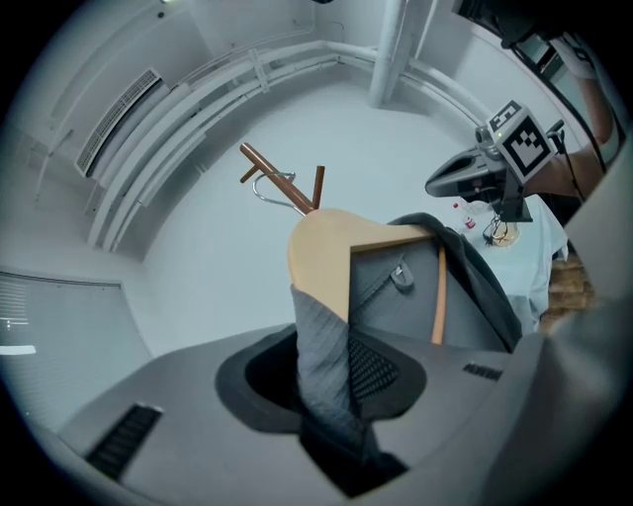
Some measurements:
[request] Which would the camera see as farther away: the surface at (388, 125) or the surface at (264, 308)?
[reply] surface at (388, 125)
[request] Depth estimate for the surface at (316, 156), please. Report lengths in centimetres. Digits only.
[reply] 91.9
[request] Report the depth value at the surface at (408, 136). Report lengths in centimetres. Digits only.
[reply] 94.8
[request] Calculate the distance from the surface at (388, 125) to the surface at (415, 159). Report lengths in centimetres. Digits only.
[reply] 40.8
[request] how far away is the surface at (415, 159) from the camera in this shot
Report lengths in centimetres. Digits only.
[reply] 90.9
[request] Depth of the surface at (226, 186) from the viewer (centimetres)? Digits only.
[reply] 90.3
